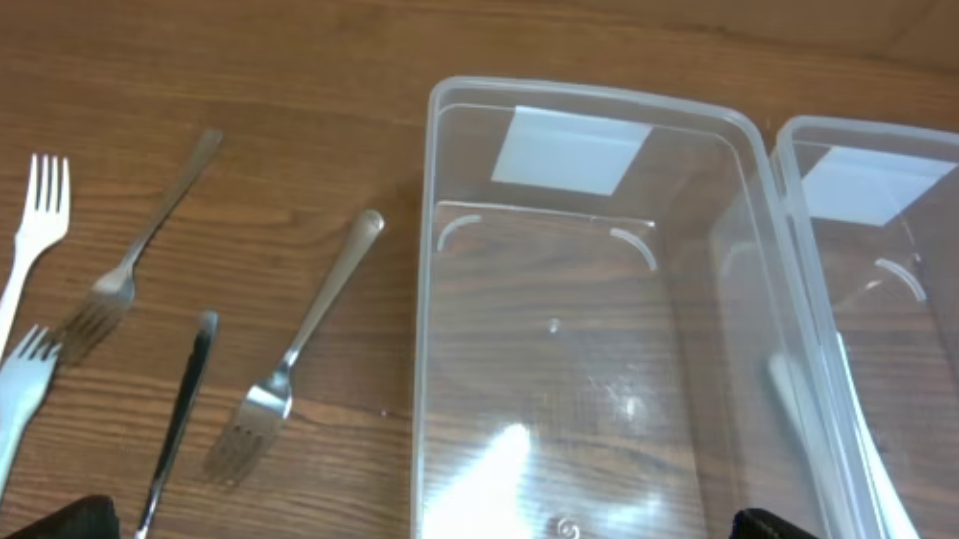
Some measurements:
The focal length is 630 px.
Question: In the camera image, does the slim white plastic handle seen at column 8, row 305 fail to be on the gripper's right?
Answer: yes

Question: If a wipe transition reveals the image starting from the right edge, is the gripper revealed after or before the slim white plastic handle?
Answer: before

